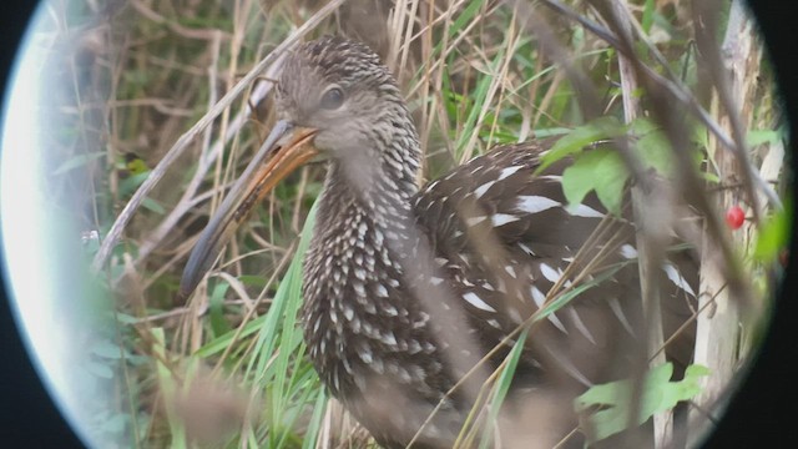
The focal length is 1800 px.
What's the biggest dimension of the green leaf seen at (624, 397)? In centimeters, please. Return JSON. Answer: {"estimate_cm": 6.7}
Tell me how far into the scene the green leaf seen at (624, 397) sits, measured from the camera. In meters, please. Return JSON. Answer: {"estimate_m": 0.864}
